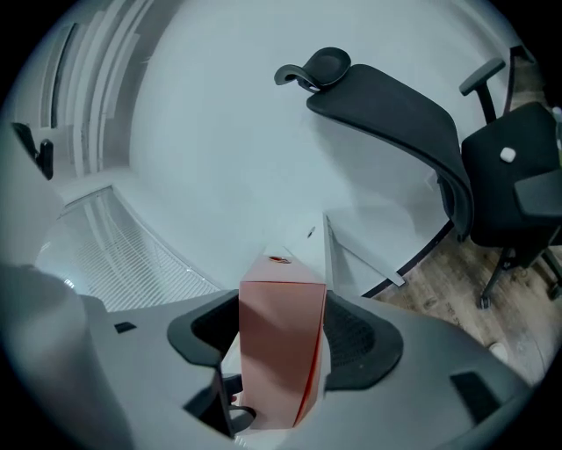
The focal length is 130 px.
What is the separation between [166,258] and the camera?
0.672 metres

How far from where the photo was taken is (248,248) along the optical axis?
88.8cm

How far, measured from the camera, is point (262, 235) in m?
0.810

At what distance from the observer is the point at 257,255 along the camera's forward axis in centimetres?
89.4

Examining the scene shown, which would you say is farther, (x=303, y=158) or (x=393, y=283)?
(x=393, y=283)

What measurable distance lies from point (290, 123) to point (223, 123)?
35.7cm

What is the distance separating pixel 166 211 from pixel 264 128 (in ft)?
3.155

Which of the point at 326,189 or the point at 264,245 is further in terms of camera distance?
the point at 264,245

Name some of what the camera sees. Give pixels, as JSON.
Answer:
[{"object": "pink folder", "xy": [281, 352]}]

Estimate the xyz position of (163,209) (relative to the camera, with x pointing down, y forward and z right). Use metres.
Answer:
(-0.124, 0.855, -0.956)

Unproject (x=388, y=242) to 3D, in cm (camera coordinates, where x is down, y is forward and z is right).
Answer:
(9.7, 63.4, 59.9)

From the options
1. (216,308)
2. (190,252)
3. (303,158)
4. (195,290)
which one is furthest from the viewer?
(190,252)

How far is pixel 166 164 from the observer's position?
0.759 meters

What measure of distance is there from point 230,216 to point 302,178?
0.499 meters

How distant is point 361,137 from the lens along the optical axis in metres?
0.471

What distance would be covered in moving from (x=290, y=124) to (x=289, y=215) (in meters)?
0.450

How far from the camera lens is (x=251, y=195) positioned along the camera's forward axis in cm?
71.4

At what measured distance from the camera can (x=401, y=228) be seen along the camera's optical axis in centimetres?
58.4
